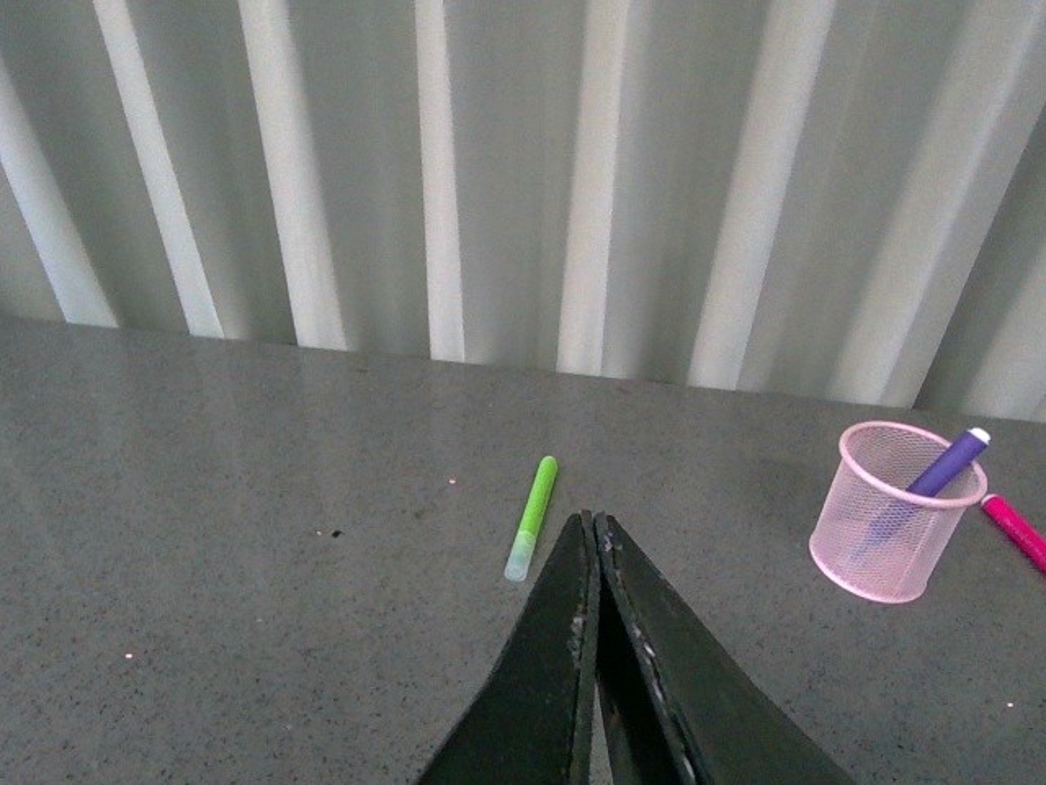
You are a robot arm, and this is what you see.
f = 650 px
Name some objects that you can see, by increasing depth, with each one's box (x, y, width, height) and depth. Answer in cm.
1. purple marker: [852, 428, 138, 131], 42.3 cm
2. pink mesh cup: [809, 422, 178, 181], 42.8 cm
3. green marker: [503, 456, 54, 126], 46.2 cm
4. pink marker: [981, 494, 65, 78], 53.5 cm

